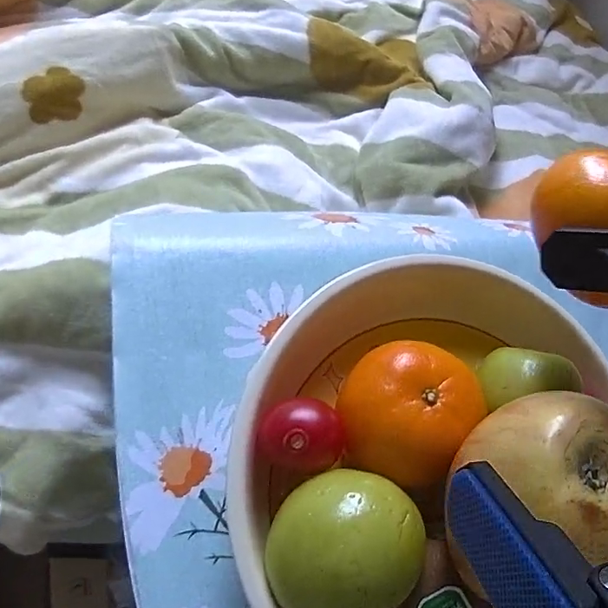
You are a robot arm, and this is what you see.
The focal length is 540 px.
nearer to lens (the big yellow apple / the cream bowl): big yellow apple
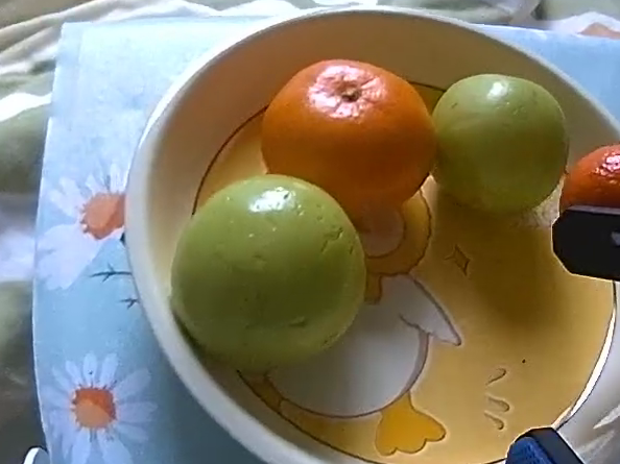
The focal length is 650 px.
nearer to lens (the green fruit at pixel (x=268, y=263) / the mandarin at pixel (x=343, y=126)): green fruit
